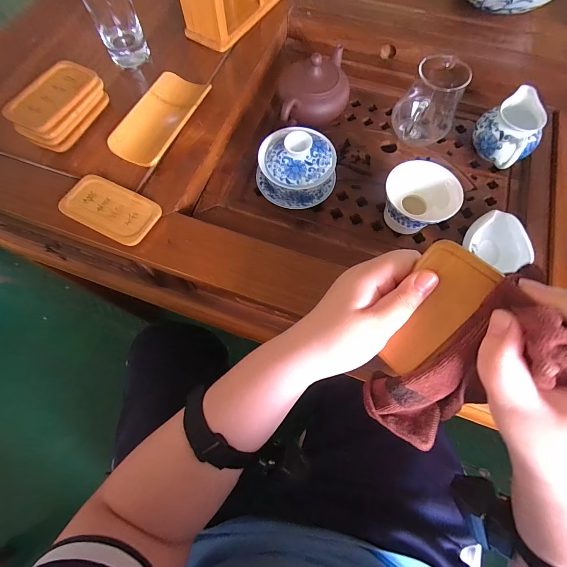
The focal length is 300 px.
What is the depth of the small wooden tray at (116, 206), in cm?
34.0
